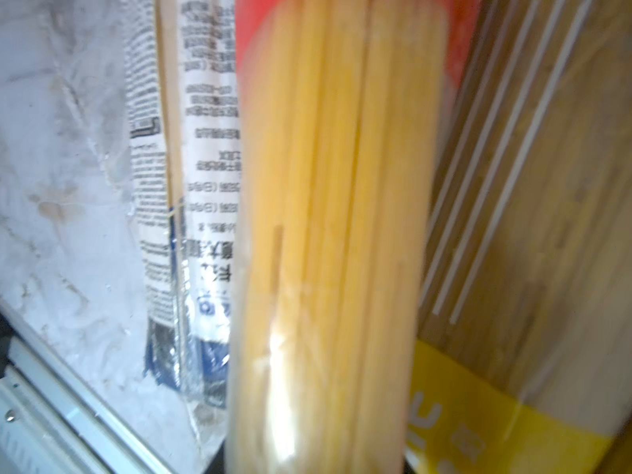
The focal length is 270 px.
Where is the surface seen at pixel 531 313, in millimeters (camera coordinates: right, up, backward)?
(63, -21, -80)

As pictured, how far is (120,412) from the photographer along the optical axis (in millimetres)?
187

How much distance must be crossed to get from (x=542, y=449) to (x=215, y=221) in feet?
0.426

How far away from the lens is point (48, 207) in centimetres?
18.8

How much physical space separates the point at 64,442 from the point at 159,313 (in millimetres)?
189

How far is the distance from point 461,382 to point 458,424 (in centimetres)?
1.3

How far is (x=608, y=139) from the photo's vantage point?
0.234 ft

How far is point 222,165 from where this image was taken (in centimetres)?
10.3

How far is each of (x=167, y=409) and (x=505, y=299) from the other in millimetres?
200

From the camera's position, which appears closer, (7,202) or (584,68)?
(584,68)

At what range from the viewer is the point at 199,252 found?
0.371 ft

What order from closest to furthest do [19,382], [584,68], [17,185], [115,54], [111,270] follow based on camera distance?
[584,68], [115,54], [111,270], [17,185], [19,382]

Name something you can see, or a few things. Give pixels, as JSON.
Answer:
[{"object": "red-ended pack", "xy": [336, 246]}]

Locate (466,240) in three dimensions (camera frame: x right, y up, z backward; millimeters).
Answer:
(49, -1, -88)

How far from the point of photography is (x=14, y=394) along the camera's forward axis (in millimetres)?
222

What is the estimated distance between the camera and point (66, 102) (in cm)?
17.2

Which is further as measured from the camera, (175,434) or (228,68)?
(175,434)

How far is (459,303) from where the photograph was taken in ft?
0.294
